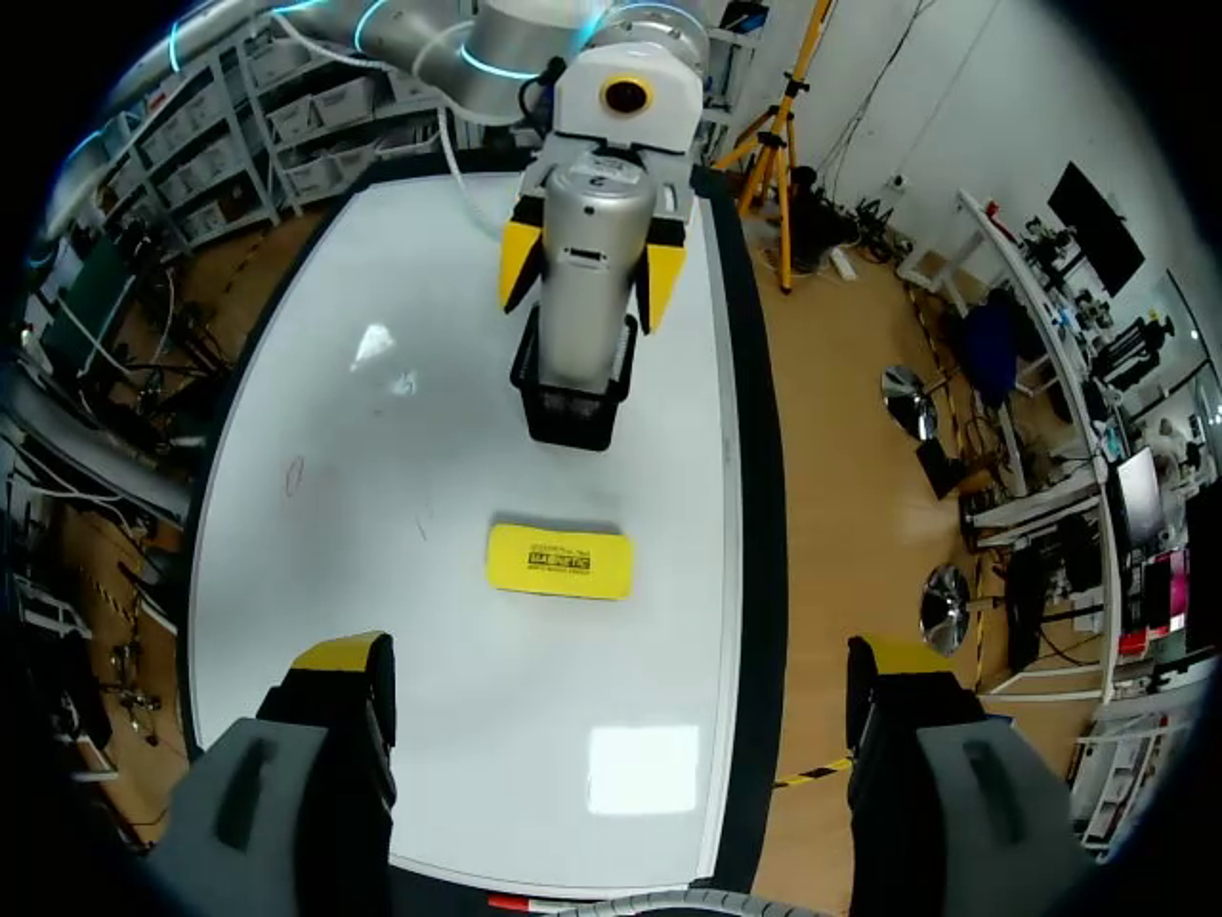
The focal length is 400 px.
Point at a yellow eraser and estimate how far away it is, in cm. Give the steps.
Pixel: (583, 564)
Endpoints: (487, 555), (631, 569)
Span in pixels = sqrt((631 - 487)^2 + (569 - 555)^2) = 145 px
Physical span: about 10.8 cm
Depth = focal length * physical span / span in pixels = 400 * 10.8 / 145 = 29.8 cm
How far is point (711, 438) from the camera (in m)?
0.37
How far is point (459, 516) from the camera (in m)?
0.32
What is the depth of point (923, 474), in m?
1.34
